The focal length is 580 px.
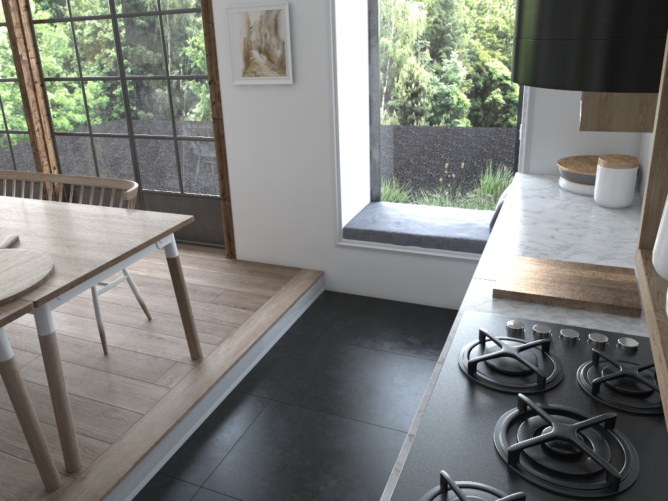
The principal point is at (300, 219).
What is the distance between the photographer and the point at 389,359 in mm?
3078

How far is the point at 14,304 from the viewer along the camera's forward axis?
6.32ft

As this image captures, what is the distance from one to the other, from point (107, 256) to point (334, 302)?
1.79 meters

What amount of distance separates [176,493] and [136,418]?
0.39m

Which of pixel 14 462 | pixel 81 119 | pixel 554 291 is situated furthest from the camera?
pixel 81 119

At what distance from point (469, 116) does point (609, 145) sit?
0.99 meters

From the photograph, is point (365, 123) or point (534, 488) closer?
point (534, 488)

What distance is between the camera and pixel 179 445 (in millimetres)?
2519

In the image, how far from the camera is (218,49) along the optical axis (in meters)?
3.68

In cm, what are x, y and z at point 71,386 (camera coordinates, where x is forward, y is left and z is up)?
(276, 110, -80)

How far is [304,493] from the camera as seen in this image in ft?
7.34

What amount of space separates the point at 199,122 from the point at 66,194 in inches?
61.8

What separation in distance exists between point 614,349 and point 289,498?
1.35m

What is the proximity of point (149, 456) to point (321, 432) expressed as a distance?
0.75 meters

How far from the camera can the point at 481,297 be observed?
179 cm

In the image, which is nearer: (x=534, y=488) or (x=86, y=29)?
(x=534, y=488)

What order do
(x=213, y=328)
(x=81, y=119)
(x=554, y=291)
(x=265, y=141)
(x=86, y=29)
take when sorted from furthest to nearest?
(x=81, y=119), (x=86, y=29), (x=265, y=141), (x=213, y=328), (x=554, y=291)

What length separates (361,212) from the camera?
3962mm

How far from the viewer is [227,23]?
11.7ft

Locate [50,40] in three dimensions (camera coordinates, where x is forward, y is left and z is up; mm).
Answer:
(4429, 1927, 1379)

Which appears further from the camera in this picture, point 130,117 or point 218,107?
point 130,117

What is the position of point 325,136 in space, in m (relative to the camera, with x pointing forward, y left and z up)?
(3.56, -0.15, 0.52)

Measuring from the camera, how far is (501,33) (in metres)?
3.51
